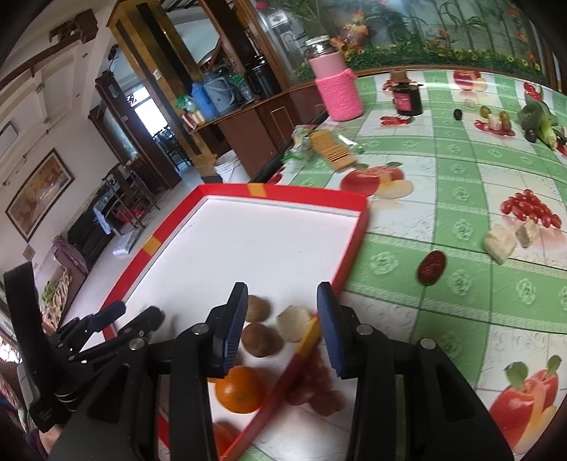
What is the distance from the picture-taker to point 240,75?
1.22 m

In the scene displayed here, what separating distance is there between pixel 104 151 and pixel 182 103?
3.58m

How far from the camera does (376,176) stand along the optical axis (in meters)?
0.23

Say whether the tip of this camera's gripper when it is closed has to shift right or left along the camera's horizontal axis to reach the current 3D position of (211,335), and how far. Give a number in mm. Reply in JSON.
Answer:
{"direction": "left", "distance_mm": 28}

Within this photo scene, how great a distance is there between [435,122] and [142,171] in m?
4.19

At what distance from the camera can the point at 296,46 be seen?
0.97 metres

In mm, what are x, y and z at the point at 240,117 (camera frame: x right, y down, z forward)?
(-275, -794, 1327)

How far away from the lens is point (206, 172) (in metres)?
2.18

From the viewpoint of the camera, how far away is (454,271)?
124 millimetres

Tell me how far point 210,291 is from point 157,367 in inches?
5.58

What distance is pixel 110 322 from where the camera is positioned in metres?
0.17

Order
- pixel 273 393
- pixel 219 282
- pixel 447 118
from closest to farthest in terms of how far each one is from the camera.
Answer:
pixel 273 393 → pixel 219 282 → pixel 447 118

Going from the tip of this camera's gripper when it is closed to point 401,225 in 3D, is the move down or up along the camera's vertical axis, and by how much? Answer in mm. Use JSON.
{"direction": "up", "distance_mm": 44}

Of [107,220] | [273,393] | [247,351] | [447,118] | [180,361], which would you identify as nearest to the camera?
[180,361]

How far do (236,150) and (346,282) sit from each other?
5.451 feet

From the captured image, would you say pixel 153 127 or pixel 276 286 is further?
pixel 153 127

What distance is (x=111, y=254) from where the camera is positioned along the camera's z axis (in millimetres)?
2748

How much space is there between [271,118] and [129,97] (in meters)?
4.57

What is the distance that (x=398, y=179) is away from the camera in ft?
0.70

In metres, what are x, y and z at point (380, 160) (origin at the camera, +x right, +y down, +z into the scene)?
(0.130, -0.096, 0.252)

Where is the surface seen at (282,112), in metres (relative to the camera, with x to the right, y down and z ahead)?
(0.010, -0.795, 1.275)

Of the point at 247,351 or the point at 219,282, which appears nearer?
the point at 247,351

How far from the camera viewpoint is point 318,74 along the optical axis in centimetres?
33.2

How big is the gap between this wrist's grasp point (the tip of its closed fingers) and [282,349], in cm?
4.6

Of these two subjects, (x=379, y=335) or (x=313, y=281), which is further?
(x=313, y=281)

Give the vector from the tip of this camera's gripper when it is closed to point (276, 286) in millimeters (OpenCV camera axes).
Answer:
(-5, 7, 50)

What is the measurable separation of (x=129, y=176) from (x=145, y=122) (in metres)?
1.84
